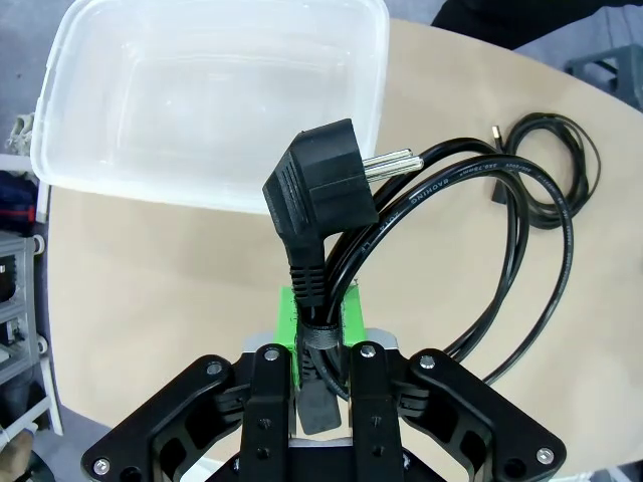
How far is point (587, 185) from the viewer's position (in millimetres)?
365

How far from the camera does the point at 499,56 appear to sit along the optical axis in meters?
0.360

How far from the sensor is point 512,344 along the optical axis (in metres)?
0.403

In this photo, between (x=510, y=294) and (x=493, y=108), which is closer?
(x=493, y=108)

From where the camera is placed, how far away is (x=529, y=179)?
0.377 meters

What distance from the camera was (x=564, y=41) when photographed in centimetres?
108.3

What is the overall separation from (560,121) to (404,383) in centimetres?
40.8

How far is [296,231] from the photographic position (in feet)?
0.410

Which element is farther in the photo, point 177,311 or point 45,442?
point 45,442

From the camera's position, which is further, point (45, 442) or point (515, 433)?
point (45, 442)

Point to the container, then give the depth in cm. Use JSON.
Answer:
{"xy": [121, 151], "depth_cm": 37.2}

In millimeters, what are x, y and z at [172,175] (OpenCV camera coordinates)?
(-164, -79, 376)

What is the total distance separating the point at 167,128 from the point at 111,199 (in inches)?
4.67

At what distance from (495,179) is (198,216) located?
342mm

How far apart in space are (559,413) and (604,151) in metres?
0.377

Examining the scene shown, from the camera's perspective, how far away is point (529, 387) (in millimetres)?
411

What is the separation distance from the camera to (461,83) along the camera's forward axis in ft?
1.206

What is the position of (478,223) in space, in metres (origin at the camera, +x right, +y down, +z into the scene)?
(0.179, -0.026, 0.387)
